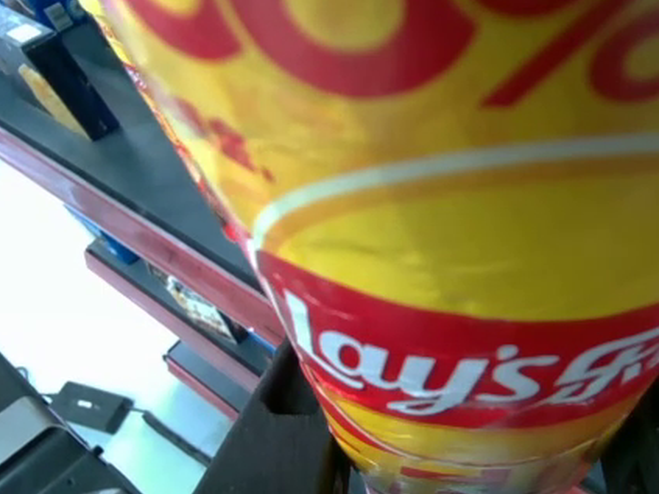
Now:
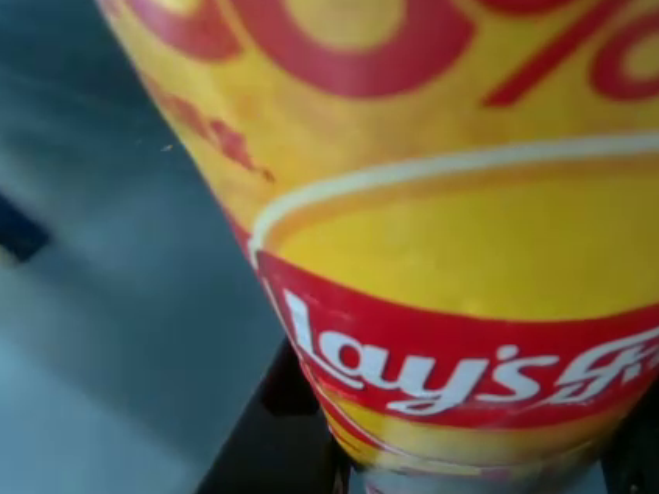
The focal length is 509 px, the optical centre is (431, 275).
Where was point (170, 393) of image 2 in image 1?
hidden
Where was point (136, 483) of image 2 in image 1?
hidden
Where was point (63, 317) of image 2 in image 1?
hidden
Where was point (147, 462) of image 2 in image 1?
hidden
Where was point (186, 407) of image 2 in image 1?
hidden
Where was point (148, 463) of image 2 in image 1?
hidden
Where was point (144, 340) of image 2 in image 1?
hidden
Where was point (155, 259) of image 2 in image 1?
hidden
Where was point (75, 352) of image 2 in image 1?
hidden
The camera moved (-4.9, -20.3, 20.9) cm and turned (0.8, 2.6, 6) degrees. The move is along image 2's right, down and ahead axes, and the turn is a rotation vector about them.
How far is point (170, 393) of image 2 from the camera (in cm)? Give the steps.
Match in image 1: hidden, so can't triangulate
Depth ≈ 32.1 cm
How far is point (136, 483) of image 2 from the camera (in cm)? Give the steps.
Match in image 1: hidden, so can't triangulate
Depth ≈ 28.9 cm
